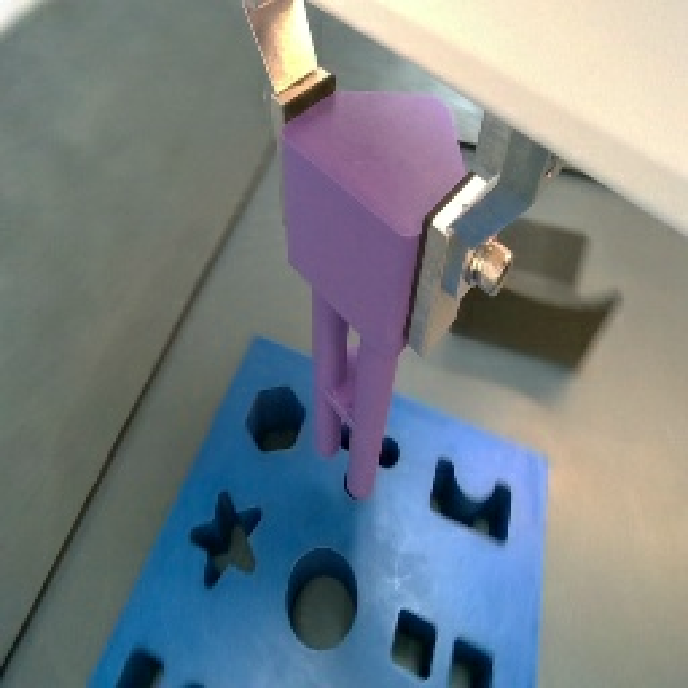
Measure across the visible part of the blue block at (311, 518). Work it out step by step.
Physical size: about 23.5 cm
Edges: (172, 512), (543, 529)
Apparent size = sqrt((543 - 172)^2 + (529 - 512)^2) = 371 px
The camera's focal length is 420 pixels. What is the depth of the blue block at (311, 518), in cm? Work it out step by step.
Distance = focal length * physical size / apparent size = 420 * 23.5 / 371 = 26.6 cm
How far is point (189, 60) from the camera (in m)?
0.408
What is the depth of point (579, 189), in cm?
49.8
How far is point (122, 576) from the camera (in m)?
0.296
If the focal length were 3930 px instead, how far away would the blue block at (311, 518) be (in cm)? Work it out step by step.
Distance = focal length * physical size / apparent size = 3930 * 23.5 / 371 = 248.9 cm
